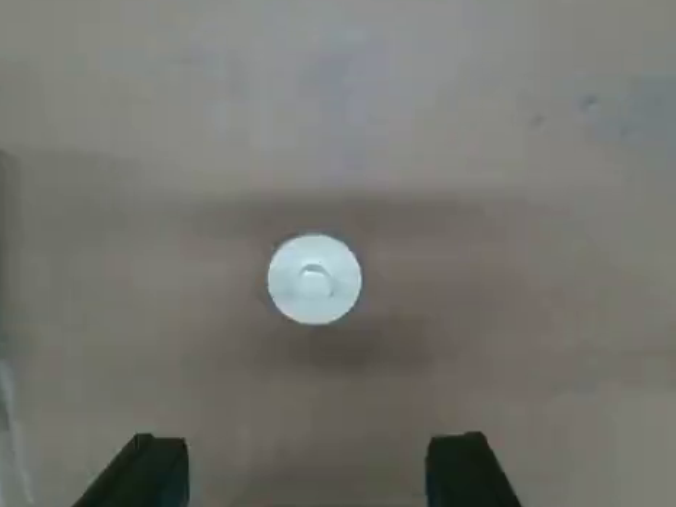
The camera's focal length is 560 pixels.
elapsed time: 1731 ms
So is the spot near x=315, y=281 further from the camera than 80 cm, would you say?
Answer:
no
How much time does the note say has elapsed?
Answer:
The elapsed time is 1731 ms.
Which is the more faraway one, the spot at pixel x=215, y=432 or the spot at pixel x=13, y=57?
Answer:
The spot at pixel x=215, y=432 is further away.
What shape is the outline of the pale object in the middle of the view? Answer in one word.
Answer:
Round
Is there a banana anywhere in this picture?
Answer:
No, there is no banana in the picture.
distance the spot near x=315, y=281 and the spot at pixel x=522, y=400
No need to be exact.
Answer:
About 17 cm.
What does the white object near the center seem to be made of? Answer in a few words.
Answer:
Smooth plastic, ceramic or painted metal
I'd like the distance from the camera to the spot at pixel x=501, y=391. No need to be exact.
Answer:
Roughly 39 cm from the viewpoint.
